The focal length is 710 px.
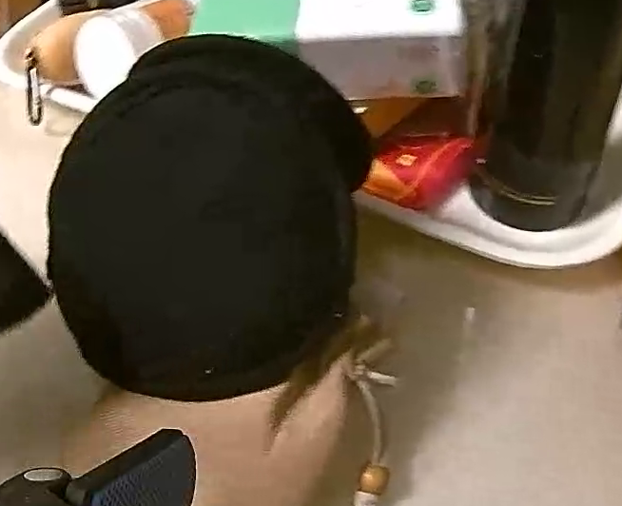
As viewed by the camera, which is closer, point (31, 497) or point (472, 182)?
point (31, 497)

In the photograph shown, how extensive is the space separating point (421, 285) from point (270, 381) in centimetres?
10.9

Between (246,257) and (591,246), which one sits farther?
(591,246)

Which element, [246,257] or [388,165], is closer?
[246,257]

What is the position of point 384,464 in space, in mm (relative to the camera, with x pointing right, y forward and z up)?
(27, 267, -82)

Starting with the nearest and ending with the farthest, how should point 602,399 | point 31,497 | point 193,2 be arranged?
point 31,497, point 602,399, point 193,2

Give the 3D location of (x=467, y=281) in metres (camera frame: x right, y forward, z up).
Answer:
(0.074, 0.334, -0.013)

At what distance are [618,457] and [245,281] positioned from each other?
0.551ft

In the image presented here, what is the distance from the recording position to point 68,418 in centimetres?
29.8

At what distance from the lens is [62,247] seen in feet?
0.882

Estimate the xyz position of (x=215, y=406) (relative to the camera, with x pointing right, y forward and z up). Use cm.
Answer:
(-3.5, 25.3, -5.5)

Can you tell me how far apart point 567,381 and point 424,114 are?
0.565 feet

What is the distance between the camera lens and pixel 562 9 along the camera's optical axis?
0.865ft

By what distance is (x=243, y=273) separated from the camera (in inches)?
9.76

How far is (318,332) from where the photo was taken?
254 mm

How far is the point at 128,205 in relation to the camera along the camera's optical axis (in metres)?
0.257

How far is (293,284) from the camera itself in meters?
0.247

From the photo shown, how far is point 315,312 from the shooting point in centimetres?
25.1

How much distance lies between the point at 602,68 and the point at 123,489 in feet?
0.850

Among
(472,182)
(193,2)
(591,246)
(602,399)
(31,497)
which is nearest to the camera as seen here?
(31,497)

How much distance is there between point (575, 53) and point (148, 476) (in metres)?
0.245

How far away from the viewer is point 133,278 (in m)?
0.255

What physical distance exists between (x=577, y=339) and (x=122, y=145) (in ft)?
0.702
